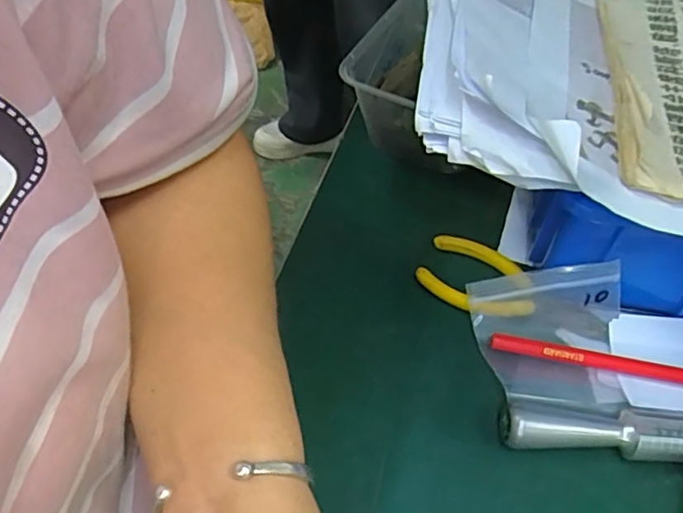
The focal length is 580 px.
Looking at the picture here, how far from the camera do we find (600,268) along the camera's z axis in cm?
29.9

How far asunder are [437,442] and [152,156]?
184mm

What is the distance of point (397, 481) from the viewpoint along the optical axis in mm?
267

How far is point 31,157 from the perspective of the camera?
16.6 cm

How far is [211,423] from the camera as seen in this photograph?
20.5 centimetres

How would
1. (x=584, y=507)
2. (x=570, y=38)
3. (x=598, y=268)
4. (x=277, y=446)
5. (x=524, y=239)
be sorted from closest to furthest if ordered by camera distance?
(x=277, y=446)
(x=584, y=507)
(x=598, y=268)
(x=570, y=38)
(x=524, y=239)

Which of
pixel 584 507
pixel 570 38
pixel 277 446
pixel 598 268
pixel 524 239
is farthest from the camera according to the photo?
pixel 524 239

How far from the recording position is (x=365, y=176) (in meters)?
0.420

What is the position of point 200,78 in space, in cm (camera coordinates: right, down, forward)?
(-5.3, -6.7, 22.6)

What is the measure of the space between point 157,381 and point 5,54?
124 mm

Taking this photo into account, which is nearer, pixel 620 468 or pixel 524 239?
pixel 620 468

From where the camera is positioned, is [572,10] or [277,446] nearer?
[277,446]

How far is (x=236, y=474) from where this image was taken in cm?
19.1

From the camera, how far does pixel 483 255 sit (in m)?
0.351

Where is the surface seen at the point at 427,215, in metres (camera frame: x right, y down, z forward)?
(0.058, -0.027, 0.391)

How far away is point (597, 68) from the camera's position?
0.313 metres

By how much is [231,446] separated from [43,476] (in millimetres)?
58

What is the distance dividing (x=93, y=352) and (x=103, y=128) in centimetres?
7.8

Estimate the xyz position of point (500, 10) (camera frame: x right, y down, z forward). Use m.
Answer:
(0.089, -0.137, 0.333)

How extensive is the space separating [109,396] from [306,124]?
134.0 centimetres

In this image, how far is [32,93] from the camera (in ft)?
0.516

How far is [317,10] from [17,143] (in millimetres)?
1222

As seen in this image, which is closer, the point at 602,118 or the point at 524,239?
the point at 602,118
